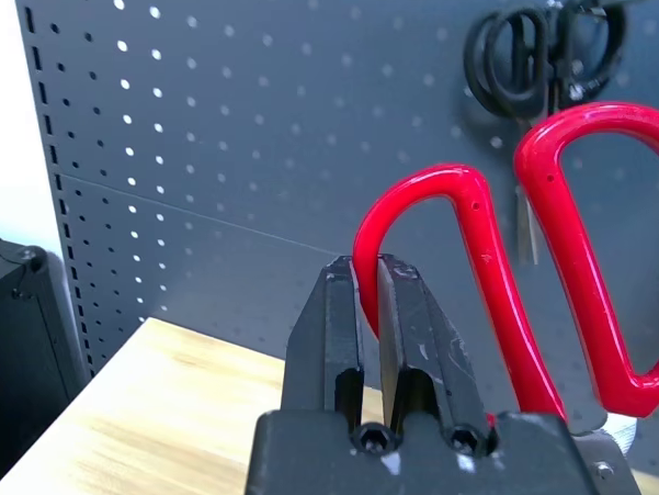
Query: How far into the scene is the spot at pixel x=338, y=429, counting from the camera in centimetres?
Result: Close to 6.1 cm.
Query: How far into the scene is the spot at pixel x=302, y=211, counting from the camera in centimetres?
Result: Close to 30.4 cm.
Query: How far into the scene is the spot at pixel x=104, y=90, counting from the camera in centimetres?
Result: Close to 29.1 cm.
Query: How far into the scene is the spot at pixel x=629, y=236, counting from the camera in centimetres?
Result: Close to 26.0 cm.
